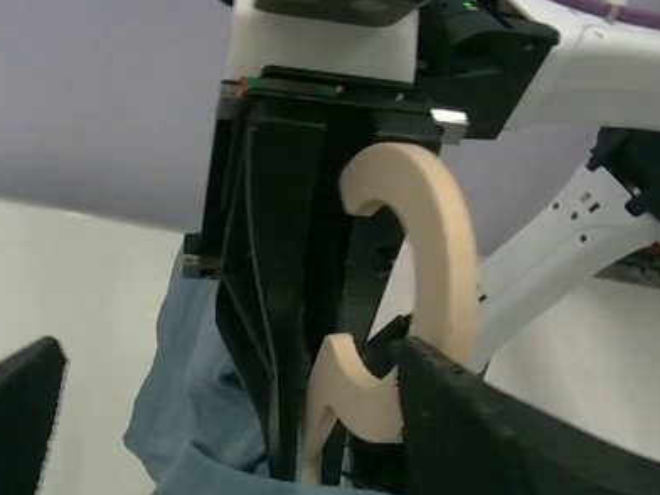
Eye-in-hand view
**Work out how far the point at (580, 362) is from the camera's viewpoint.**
About 0.856 m from the camera.

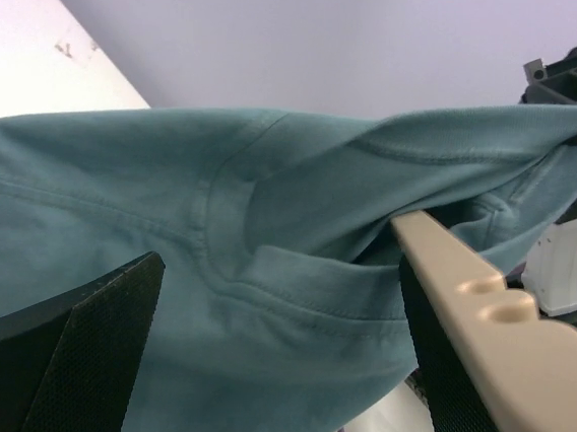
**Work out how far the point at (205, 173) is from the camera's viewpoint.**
About 0.156 m from the camera.

